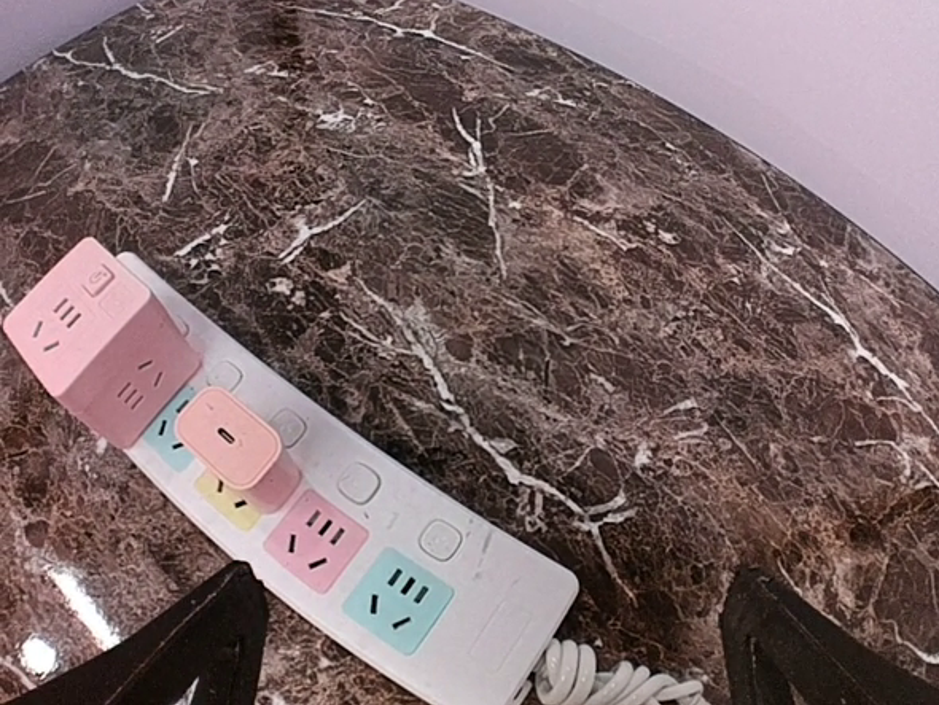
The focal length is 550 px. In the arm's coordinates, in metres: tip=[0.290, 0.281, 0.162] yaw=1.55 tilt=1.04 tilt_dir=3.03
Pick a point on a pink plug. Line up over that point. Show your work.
Pink plug: at (228, 436)
Where the gripper would land: (450, 625)
Gap right in the image ~ -0.087 m
Gap up in the image ~ 0.057 m
Image right, in the arm's axes = (cos(yaw), sin(yaw)) = (cos(1.55), sin(1.55)) = (0.021, 1.000)
Image up, in the arm's axes = (-sin(yaw), cos(yaw)) = (-1.000, 0.021)
Move = gap right * image right + gap up * image up = -0.087 * (0.021, 1.000) + 0.057 * (-1.000, 0.021) = (-0.059, -0.086) m
Target = tip + move = (0.290, 0.281) + (-0.059, -0.086) = (0.231, 0.195) m
Distance to move = sqrt((-0.059)**2 + (-0.086)**2) = 0.104 m
Lined up already (within 0.02 m)? 0.104 >= 0.02, so no
